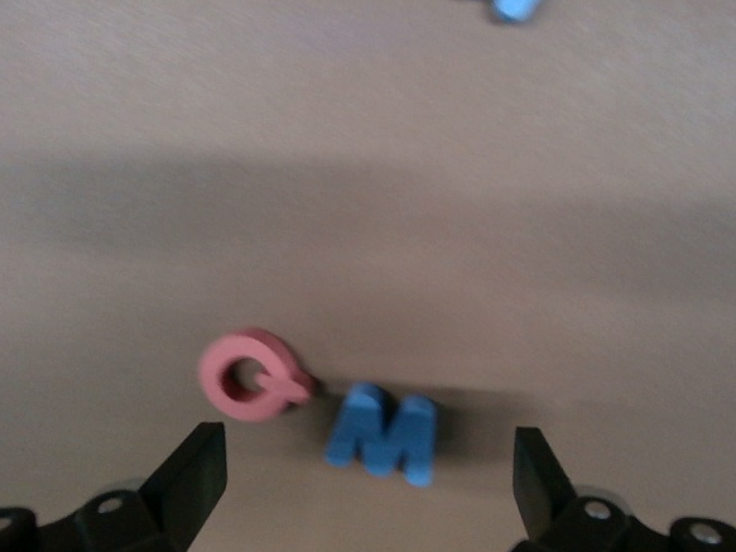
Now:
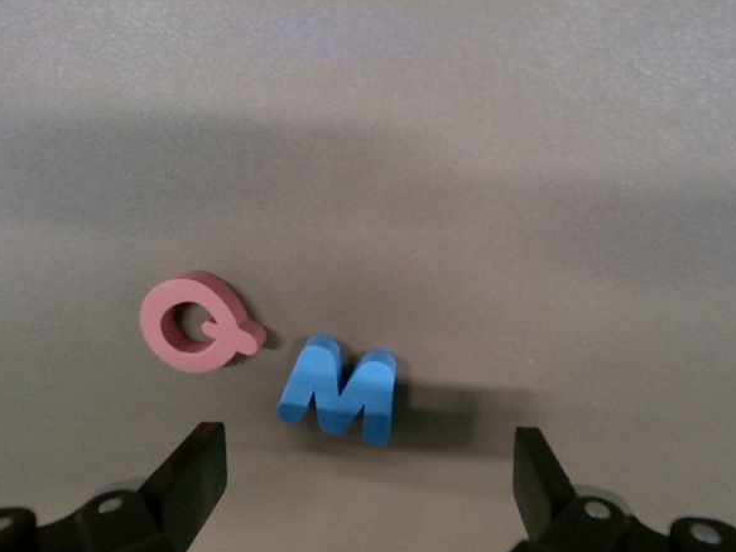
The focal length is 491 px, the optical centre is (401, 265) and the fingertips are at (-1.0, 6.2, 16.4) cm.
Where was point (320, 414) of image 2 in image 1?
[366, 459]
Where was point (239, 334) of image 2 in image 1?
[290, 384]
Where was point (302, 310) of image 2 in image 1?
[339, 351]
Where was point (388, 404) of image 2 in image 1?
[425, 444]
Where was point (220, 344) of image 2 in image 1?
[272, 394]
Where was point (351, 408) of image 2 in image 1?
[394, 451]
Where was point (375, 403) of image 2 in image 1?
[415, 444]
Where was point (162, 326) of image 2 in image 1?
[219, 379]
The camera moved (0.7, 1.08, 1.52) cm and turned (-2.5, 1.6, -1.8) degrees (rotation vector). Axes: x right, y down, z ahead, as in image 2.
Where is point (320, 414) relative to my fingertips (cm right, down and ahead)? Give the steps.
Same point in image 1: (366, 459)
Lens distortion: small
With the camera's turn undone = (366, 459) rotated by (2.5, -1.6, 1.8) degrees = (347, 434)
Parallax in x = 347 - 320 = 27 px
Pixels from centre = 347 - 401 = -54 px
Depth = (focal length * move right - pixels from centre * move ahead) / parallax = (491 * 0.7 - (-54) * 1.52) / 27 = (343.7 - (-82.08)) / 27 = 425.78 / 27 = 15.8 cm
Right of the camera = (x - centre x) * depth / focal length = (320 - 401) * 15.8 / 491 = -2.6 cm
Down from the camera = (y - centre y) * depth / focal length = (414 - 265) * 15.8 / 491 = 4.8 cm
Offset = (right, down, depth) - fingertips = (-2.6, 4.8, 15.8) - (-1.0, 6.2, 16.4) = (-1.6, -1.4, -0.6) cm
Would closing now pinch that exact spot? maybe
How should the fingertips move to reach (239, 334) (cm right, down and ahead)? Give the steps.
Same point in image 1: (290, 384)
Lens distortion: small
With the camera's turn undone = (290, 384) rotated by (2.5, -1.6, 1.8) degrees = (273, 359)
Parallax in x = 273 - 239 = 34 px
Pixels from centre = 273 - 401 = -128 px
Depth = (focal length * move right - pixels from centre * move ahead) / parallax = (491 * 0.7 - (-128) * 1.52) / 34 = (343.7 - (-194.56)) / 34 = 538.26 / 34 = 15.8 cm
Right of the camera = (x - centre x) * depth / focal length = (239 - 401) * 15.8 / 491 = -5.2 cm
Down from the camera = (y - centre y) * depth / focal length = (334 - 265) * 15.8 / 491 = 2.2 cm
Offset = (right, down, depth) - fingertips = (-5.2, 2.2, 15.8) - (-1.0, 6.2, 16.4) = (-4.2, -4.0, -0.6) cm
Would closing now pinch that exact spot? no
